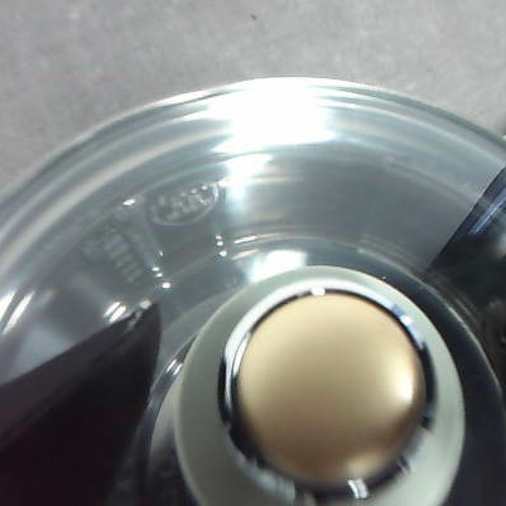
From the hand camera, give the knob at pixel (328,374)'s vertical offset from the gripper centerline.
Down by 0.2 inches
